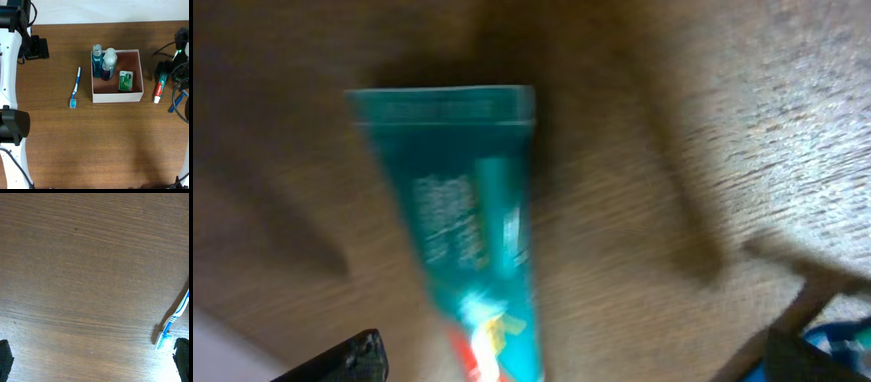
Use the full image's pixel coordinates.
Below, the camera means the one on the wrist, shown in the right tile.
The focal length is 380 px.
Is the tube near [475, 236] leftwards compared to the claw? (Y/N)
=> Y
